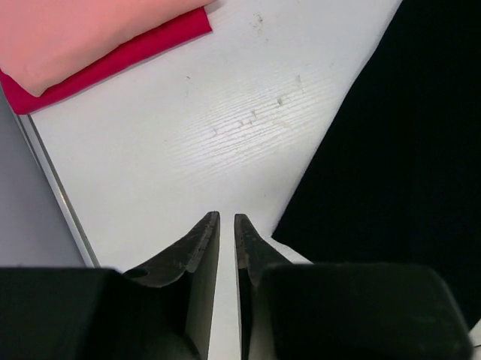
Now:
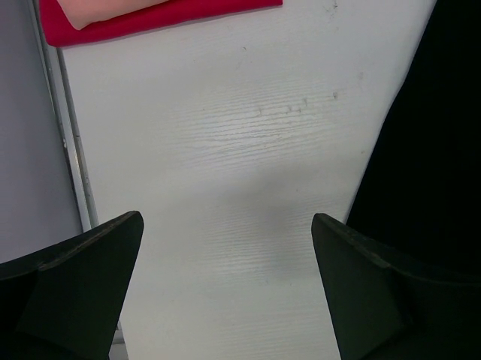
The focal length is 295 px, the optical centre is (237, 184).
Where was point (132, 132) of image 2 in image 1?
[108, 174]
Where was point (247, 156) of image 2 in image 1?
[213, 174]
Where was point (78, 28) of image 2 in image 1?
[37, 95]
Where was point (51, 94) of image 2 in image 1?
[31, 156]
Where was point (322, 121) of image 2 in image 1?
[273, 128]
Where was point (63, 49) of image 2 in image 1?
[31, 114]
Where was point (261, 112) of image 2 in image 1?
[216, 131]
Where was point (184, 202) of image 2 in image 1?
[168, 227]
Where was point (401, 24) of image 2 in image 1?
[324, 22]
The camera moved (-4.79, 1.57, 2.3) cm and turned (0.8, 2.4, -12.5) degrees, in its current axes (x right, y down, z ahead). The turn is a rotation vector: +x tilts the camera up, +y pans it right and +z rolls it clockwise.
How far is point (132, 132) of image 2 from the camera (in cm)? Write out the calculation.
Match in image 1: (108, 174)
Lens distortion: small
Corrected for the turn = (108, 174) rotated by (-0.8, -2.4, 12.5) degrees = (98, 148)
Disparity in x = 98 - 132 = -34 px
Pixels from centre = 98 - 237 = -139 px
Depth = (focal length * move right - pixels from centre * move ahead) / disparity = (295 * (-4.79) - (-139) * 2.3) / (-34) = (-1413.05 - (-319.7)) / (-34) = -1093.35 / (-34) = 32.2 cm
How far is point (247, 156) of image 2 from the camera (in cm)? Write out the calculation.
Match in image 1: (213, 174)
Lens distortion: small
Corrected for the turn = (213, 174) rotated by (-0.8, -2.4, 12.5) degrees = (203, 172)
Disparity in x = 203 - 247 = -44 px
Pixels from centre = 203 - 237 = -34 px
Depth = (focal length * move right - pixels from centre * move ahead) / disparity = (295 * (-4.79) - (-34) * 2.3) / (-44) = (-1413.05 - (-78.2)) / (-44) = -1334.85 / (-44) = 30.3 cm
